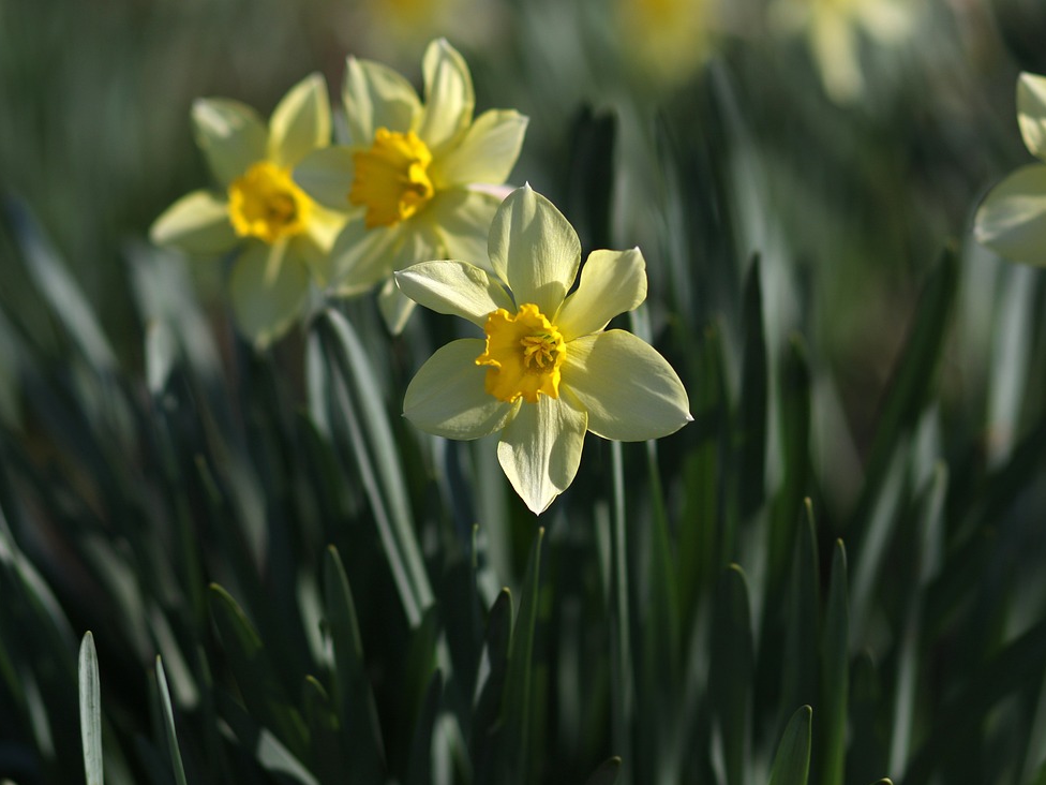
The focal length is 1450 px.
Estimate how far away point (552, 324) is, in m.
0.347
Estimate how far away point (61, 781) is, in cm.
41.9
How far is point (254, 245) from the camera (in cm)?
42.3
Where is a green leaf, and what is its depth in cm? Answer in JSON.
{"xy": [357, 725], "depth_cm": 38.9}
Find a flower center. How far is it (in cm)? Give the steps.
Position in the image: (521, 355)
Edges: (519, 307), (525, 400)
Size in the image = √((525 − 519)² + (400 − 307)²) = 93 px
Physical size ≈ 2.2 cm
Depth = focal length × physical size ÷ size in the image = 1450 × 2.2 ÷ 93 = 34.3 cm
